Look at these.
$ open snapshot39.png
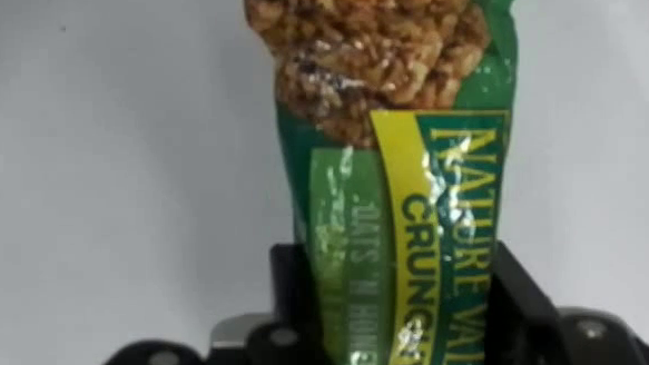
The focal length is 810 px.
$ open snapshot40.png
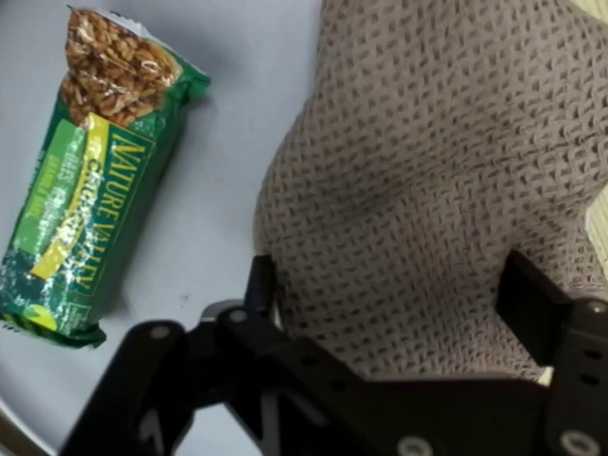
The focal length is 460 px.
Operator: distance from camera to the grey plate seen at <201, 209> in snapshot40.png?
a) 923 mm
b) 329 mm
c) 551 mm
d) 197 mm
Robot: d)
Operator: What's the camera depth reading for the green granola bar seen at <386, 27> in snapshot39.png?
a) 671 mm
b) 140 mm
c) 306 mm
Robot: b)
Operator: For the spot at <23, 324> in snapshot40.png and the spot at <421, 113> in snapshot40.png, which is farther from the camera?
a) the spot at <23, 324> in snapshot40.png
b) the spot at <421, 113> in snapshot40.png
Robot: a)
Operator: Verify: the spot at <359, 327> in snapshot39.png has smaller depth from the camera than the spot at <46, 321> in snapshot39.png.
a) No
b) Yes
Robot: b)
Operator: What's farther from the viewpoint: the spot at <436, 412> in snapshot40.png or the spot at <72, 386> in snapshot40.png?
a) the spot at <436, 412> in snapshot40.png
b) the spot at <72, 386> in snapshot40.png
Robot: b)
